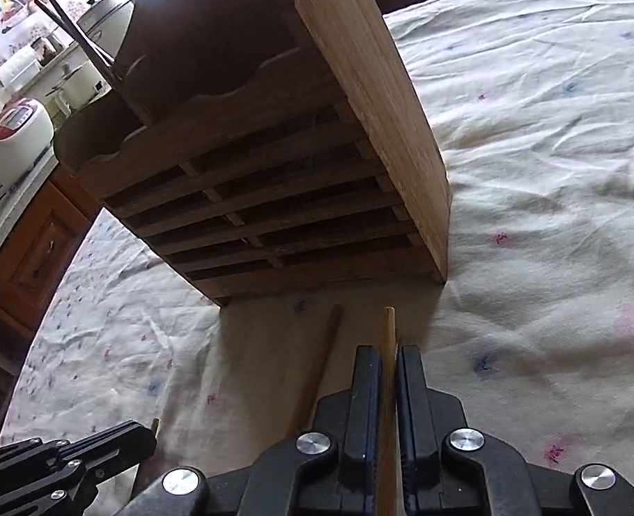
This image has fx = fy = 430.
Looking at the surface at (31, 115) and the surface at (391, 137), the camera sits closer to the surface at (391, 137).
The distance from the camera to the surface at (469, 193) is 20 cm.
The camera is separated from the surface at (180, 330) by 26 cm.
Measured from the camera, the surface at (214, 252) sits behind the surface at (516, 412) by 8 cm.
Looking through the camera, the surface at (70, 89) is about 127 cm away.
